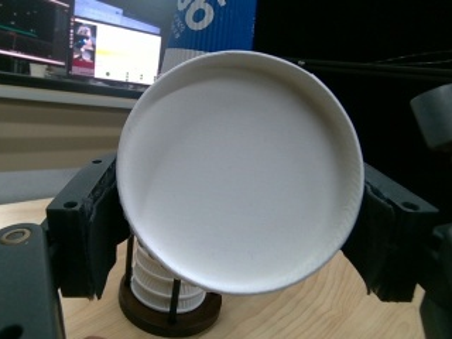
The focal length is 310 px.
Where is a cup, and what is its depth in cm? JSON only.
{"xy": [239, 170], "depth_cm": 8.4}
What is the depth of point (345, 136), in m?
0.08
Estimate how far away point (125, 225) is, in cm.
9.5
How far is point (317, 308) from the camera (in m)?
0.35
